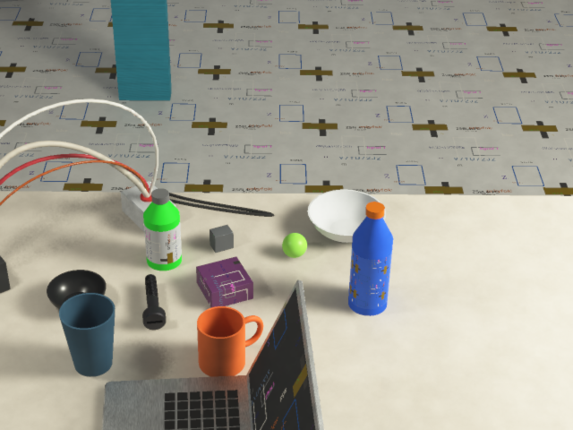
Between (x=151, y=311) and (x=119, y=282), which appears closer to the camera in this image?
(x=151, y=311)

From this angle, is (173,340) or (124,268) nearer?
(173,340)

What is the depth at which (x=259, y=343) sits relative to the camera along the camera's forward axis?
5.776ft

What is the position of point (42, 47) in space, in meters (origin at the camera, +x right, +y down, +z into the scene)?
(-0.917, -0.631, 4.075)

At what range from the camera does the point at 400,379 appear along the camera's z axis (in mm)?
1700

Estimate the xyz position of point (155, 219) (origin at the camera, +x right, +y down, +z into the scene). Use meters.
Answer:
(-0.224, 0.008, 1.847)

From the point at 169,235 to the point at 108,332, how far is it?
268 mm

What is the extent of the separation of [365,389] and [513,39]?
109.74 inches

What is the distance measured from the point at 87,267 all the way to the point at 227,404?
0.428 meters

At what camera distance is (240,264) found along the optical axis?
186.5cm

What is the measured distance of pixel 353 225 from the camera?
201.8 centimetres

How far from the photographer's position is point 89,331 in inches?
63.81

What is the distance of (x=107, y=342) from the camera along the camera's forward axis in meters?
1.662

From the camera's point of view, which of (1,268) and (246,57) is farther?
(246,57)

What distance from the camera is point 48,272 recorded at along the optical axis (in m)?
1.897

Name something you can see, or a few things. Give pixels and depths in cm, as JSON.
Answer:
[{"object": "bowl", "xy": [339, 213], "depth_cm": 204.0}, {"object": "cup", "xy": [93, 340], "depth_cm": 163.7}]

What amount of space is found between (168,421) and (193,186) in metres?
1.794

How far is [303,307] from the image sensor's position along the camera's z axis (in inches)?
60.33
